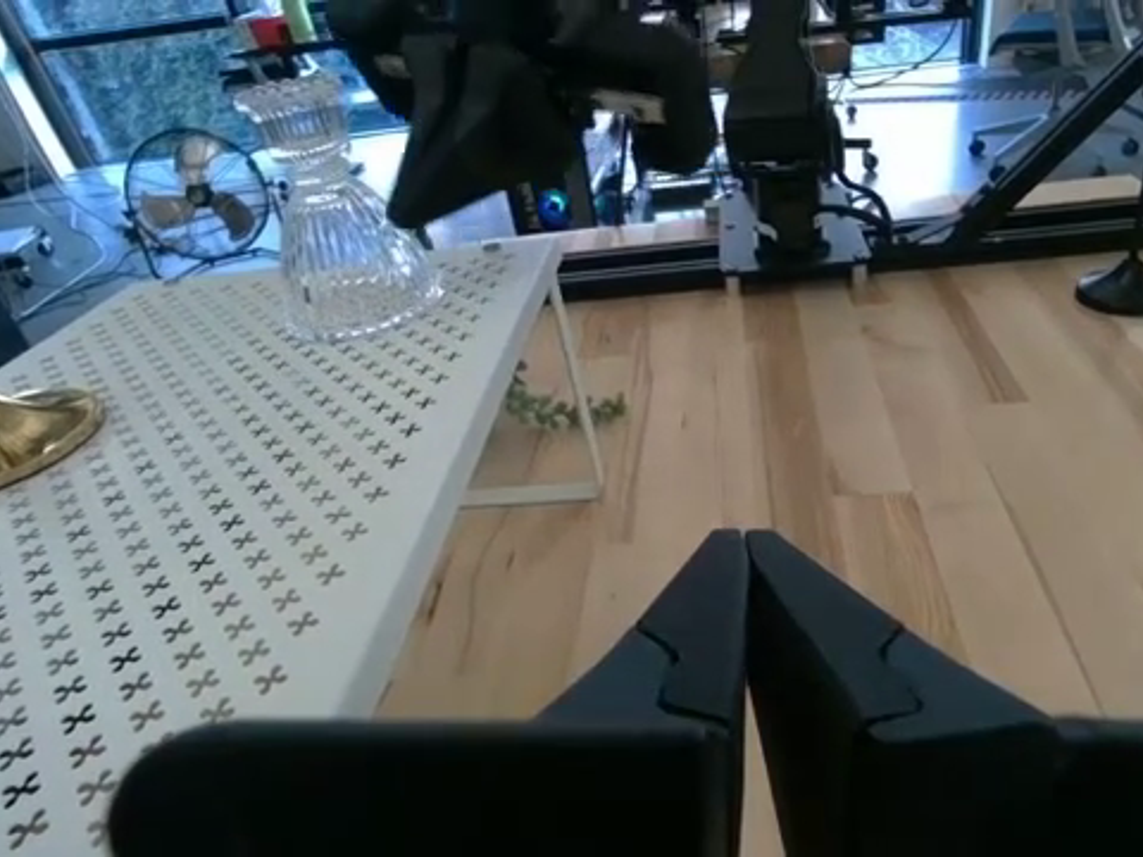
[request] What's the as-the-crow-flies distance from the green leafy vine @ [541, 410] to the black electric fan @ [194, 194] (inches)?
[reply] around 154.5 inches
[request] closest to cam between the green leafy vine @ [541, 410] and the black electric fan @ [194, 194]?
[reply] the green leafy vine
